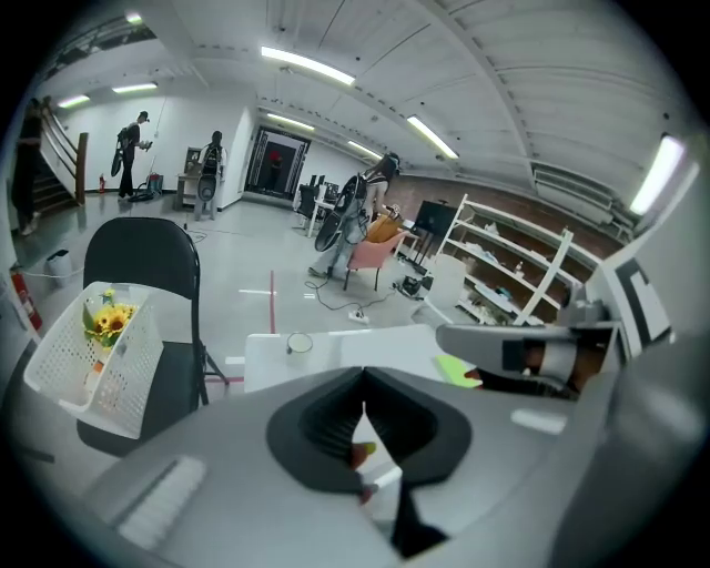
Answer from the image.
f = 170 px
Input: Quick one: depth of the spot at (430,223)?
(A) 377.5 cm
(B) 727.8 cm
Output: (A)
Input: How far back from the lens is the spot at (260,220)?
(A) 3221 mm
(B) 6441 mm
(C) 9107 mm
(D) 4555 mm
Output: (A)
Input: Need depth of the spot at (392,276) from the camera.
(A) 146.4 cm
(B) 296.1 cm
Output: (B)
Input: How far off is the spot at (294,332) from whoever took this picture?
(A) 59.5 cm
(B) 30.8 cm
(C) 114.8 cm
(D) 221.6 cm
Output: (C)
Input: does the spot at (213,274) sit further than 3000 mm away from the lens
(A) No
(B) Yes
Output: (A)
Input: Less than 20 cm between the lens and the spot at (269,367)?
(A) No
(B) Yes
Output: (A)
